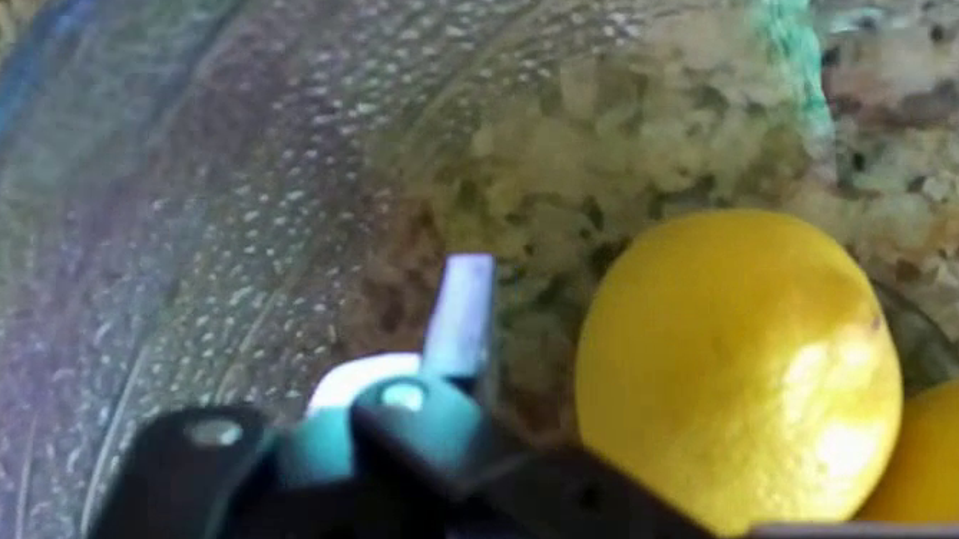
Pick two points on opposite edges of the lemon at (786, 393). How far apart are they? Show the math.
Actual span ≈ 5.9 cm
Endpoints: (607, 274), (886, 460)
Apparent span = √((886 − 607)² + (460 − 274)²) = 335 px
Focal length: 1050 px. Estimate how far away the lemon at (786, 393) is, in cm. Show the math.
Depth = focal length × actual span / apparent span = 1050 × 5.9 / 335 = 18.5 cm
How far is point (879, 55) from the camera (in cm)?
22.6
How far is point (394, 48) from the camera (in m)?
0.19
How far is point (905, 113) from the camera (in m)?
0.23
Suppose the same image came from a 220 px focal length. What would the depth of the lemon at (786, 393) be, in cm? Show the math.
Depth = focal length × actual span / apparent span = 220 × 5.9 / 335 = 3.9 cm
